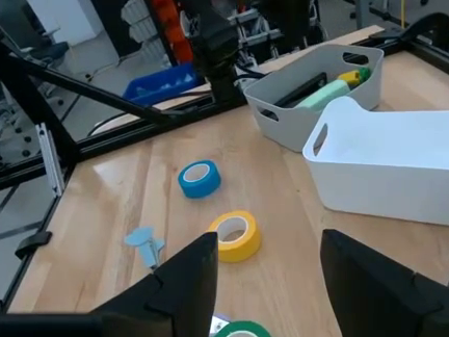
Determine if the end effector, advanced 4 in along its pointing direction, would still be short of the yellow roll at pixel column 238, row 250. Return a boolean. True
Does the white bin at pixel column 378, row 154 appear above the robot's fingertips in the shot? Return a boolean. True.
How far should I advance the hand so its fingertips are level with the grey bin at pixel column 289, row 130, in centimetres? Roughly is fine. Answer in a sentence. In the gripper's forward direction, the gap from the tips to the grey bin at pixel column 289, row 130 measures 39 cm.
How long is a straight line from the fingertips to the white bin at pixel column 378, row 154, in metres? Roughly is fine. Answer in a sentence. The white bin at pixel column 378, row 154 lies roughly 0.39 m from the fingertips.
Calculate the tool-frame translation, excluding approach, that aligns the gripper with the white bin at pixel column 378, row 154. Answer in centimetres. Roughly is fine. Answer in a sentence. The alignment correction needed for the white bin at pixel column 378, row 154 in the gripper's own frame is 18 cm to the right and 6 cm down.
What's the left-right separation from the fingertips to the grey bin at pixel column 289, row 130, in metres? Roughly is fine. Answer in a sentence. Seen from the wrist camera, the grey bin at pixel column 289, row 130 is offset from the fingertips by 0.07 m to the right.
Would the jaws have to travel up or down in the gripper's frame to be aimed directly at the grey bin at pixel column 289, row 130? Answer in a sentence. For pointing at the grey bin at pixel column 289, row 130, the required vertical shift in the tool frame is down.
